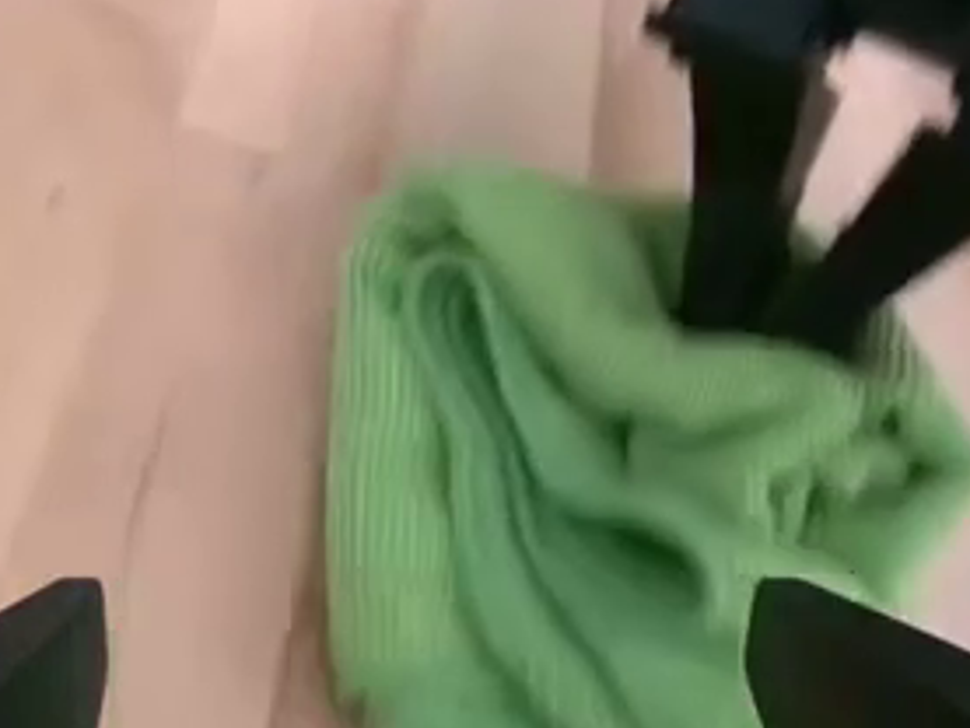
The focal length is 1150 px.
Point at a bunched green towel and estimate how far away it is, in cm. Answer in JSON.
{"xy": [628, 495], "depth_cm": 19.2}
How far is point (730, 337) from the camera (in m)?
0.21
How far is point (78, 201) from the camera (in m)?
0.21
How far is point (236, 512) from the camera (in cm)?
19.4
